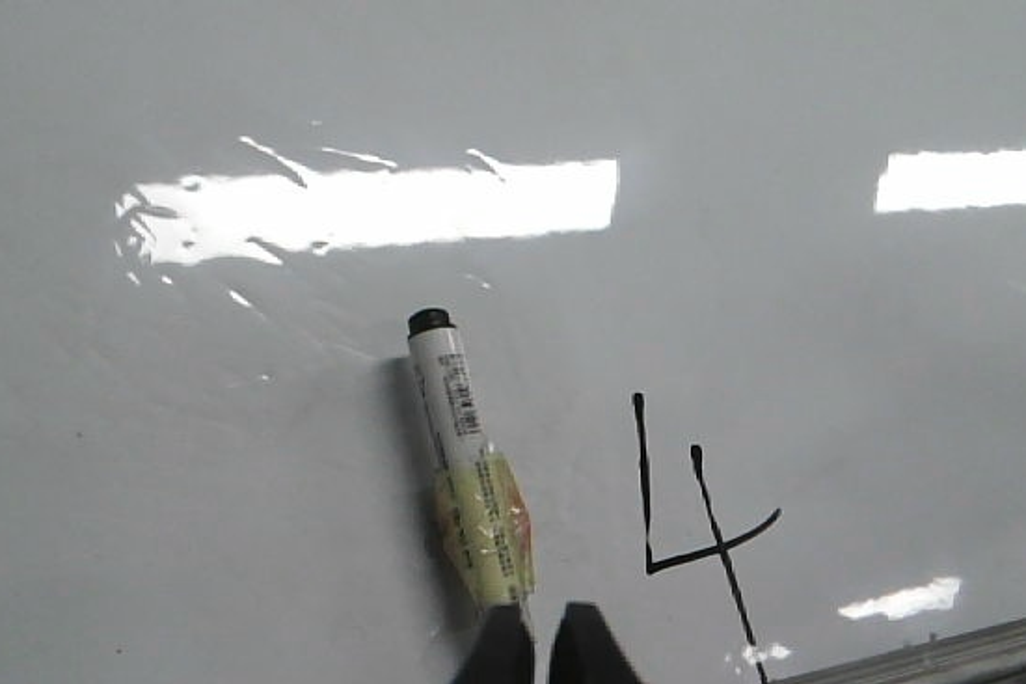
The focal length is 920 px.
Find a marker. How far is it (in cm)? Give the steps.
Pixel: (477, 494)
Edges: (435, 478), (505, 460)
Size in the image = sqrt((505 - 435)^2 + (478 - 460)^2) = 72 px
Physical size ≈ 2.2 cm
Depth = focal length * physical size / size in the image = 920 * 2.2 / 72 = 28.1 cm
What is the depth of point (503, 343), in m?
0.31
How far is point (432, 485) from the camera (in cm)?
29.1
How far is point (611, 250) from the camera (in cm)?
33.2
